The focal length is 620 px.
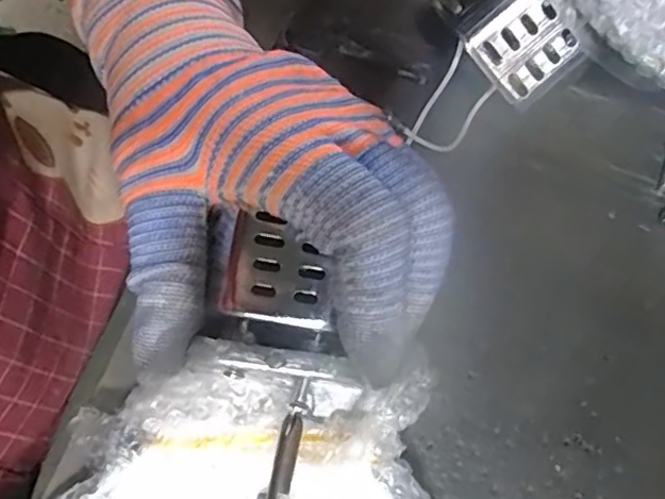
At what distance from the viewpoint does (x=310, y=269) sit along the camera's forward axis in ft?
0.582

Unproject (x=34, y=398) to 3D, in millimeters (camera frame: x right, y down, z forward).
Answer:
(-142, 71, 295)

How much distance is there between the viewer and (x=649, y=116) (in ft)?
0.869

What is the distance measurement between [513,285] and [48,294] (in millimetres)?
216

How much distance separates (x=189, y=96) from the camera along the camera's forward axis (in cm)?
17.9

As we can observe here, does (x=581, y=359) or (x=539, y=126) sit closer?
(x=581, y=359)

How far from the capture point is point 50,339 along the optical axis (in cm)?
30.0

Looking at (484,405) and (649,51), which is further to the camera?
(484,405)

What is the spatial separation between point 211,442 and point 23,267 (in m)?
0.159

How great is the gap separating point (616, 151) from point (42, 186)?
26.4cm

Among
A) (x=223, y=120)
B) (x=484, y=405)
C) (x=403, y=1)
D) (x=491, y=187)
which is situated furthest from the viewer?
(x=403, y=1)

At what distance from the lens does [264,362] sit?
17.2 cm

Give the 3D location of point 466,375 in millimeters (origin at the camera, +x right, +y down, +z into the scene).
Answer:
(47, 44, 217)

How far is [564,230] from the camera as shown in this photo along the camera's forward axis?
23.9 centimetres

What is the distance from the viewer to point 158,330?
6.80 inches

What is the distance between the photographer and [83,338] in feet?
1.057

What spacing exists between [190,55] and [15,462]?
0.222 meters

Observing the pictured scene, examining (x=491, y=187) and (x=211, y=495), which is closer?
(x=211, y=495)

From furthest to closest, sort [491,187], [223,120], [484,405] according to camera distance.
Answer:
1. [491,187]
2. [484,405]
3. [223,120]

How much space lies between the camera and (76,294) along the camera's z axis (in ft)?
1.063

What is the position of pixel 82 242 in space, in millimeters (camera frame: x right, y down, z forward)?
(-136, -4, 336)

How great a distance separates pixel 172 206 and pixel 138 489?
0.081m

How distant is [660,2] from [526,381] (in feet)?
0.410
